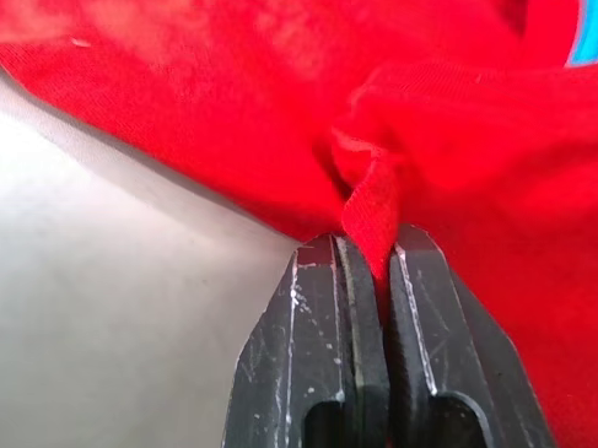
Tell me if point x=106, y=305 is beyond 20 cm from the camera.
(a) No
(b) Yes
(a)
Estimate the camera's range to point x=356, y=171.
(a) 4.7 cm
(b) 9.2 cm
(b)
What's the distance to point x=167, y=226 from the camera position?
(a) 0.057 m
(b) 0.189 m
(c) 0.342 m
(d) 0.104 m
(d)
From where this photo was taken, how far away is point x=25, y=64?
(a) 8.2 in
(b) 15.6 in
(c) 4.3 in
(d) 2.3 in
(c)
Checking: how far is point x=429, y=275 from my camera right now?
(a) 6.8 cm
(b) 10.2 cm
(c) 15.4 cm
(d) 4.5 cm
(a)
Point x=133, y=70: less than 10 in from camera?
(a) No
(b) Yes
(b)
